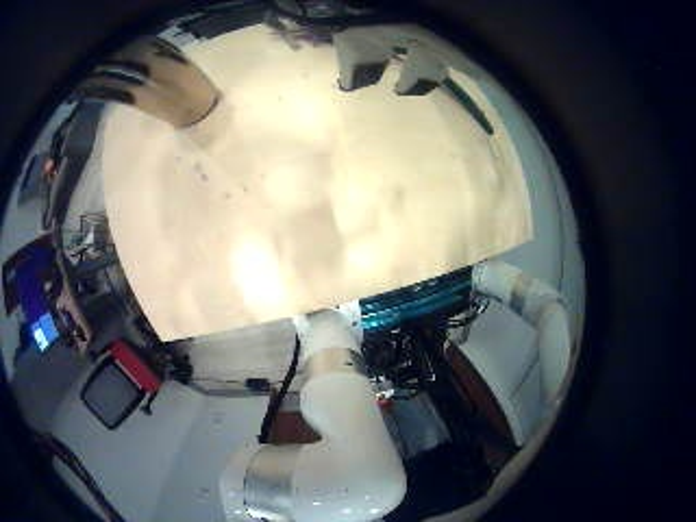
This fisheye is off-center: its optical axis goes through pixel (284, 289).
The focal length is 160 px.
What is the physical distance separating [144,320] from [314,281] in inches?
69.41

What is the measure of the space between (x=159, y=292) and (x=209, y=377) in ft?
5.034

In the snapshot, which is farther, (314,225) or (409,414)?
(409,414)

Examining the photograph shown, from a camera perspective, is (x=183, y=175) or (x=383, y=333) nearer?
(x=183, y=175)

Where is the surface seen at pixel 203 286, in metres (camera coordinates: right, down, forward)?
(-0.155, -0.007, 0.283)

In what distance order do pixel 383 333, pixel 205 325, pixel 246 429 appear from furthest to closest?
1. pixel 246 429
2. pixel 383 333
3. pixel 205 325

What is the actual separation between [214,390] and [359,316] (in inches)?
73.94

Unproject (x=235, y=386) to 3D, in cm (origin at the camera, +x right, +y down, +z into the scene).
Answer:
(-50.8, 97.2, 144.7)

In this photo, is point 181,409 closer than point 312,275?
No

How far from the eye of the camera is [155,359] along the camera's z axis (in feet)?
3.769

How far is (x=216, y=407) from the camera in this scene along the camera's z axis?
1.371m

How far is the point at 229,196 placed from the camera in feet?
0.719

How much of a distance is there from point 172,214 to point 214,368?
4.996ft

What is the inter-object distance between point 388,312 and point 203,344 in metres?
1.393

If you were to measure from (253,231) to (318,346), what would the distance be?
0.661ft

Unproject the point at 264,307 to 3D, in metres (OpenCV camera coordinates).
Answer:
(-0.040, 0.033, 0.291)

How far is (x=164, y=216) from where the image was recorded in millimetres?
234

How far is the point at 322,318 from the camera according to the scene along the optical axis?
29.6 cm

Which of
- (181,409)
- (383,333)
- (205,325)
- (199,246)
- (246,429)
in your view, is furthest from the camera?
(181,409)

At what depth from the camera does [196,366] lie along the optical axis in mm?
1394

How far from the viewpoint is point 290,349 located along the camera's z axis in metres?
1.189

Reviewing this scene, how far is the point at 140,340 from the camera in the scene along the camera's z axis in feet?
4.035

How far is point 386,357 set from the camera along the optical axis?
39.6 centimetres
